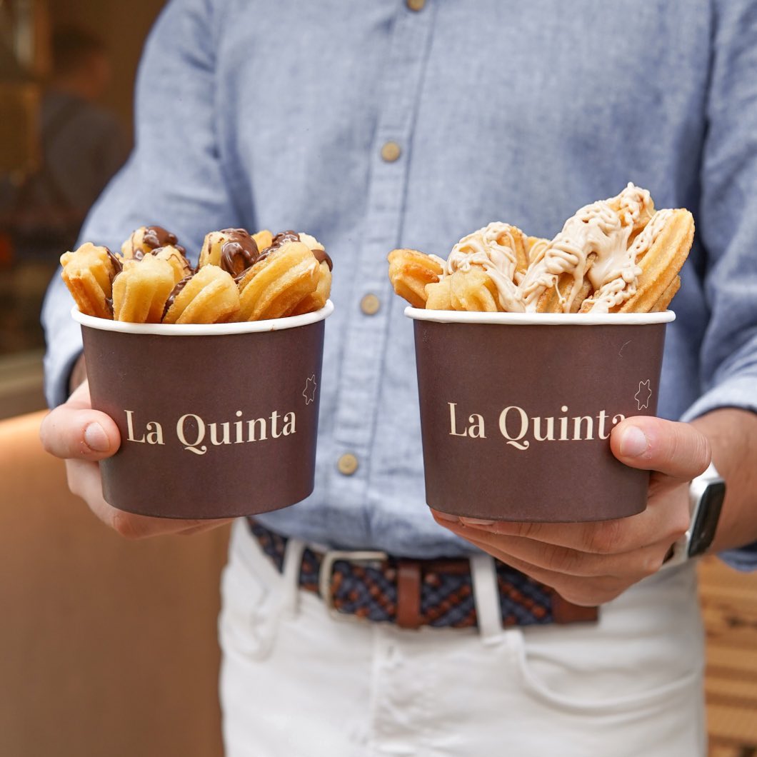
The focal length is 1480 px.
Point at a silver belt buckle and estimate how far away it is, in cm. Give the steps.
Pixel: (329, 575)
Edge pixels: (326, 606), (358, 550)
Apparent size = √((358 − 326)² + (606 − 550)²) = 64 px
Real size ≈ 3.6 cm
Depth = focal length × real size ÷ apparent size = 1480 × 3.6 ÷ 64 = 83.2 cm
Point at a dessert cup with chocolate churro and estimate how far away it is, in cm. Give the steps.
Pixel: (541, 360)
Edge pixels: (478, 516), (630, 185)
Apparent size = √((630 − 478)² + (516 − 185)²) = 364 px
Real size ≈ 15.8 cm
Depth = focal length × real size ÷ apparent size = 1480 × 15.8 ÷ 364 = 64.2 cm
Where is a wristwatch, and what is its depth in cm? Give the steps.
Pixel: (699, 517)
Edge pixels: (680, 564), (717, 470)
Apparent size = √((717 − 680)² + (564 − 470)²) = 101 px
Real size ≈ 4.9 cm
Depth = focal length × real size ÷ apparent size = 1480 × 4.9 ÷ 101 = 71.8 cm
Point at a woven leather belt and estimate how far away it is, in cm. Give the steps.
Pixel: (417, 588)
Edge pixels: (263, 548), (595, 618)
Apparent size = √((595 − 263)² + (618 − 548)²) = 339 px
Real size ≈ 18.6 cm
Depth = focal length × real size ÷ apparent size = 1480 × 18.6 ÷ 339 = 81.2 cm
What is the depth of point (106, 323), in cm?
64.6
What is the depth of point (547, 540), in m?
0.66
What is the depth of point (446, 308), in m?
0.64
